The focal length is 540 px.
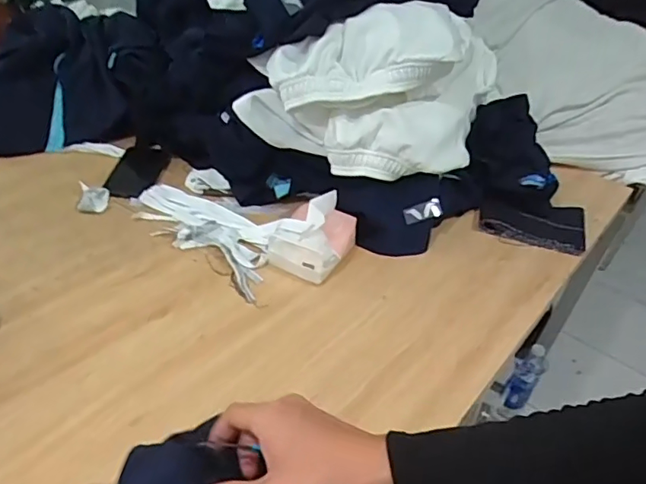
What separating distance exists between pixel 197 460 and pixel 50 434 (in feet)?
0.573

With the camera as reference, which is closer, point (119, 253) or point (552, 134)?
point (119, 253)

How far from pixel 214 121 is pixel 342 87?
0.872 ft

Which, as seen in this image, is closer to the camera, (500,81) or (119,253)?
(119,253)

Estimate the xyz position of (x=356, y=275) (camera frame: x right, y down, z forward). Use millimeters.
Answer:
(48, 49, 781)

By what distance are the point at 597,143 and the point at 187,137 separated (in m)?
0.824

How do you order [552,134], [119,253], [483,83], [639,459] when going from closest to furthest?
[639,459]
[119,253]
[483,83]
[552,134]

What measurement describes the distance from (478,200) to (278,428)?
623 mm

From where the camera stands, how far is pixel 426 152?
0.832m

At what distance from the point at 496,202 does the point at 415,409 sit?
46.9 centimetres

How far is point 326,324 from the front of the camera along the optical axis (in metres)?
0.700

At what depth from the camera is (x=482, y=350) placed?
0.700 m

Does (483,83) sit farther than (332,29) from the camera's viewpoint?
Yes

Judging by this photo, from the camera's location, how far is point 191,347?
0.643m

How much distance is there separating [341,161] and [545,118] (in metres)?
0.571

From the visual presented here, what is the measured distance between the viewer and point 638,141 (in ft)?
3.706

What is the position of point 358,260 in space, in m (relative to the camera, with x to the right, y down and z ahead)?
(0.053, 0.028, 0.814)

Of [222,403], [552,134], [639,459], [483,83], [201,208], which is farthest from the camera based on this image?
[552,134]

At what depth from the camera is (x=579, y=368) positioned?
6.007 ft

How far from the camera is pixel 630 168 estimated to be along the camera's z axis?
1128mm

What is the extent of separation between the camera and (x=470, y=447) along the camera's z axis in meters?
0.438

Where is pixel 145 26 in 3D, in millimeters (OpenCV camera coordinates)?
(-362, -441, 1089)

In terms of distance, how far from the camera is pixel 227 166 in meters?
0.928
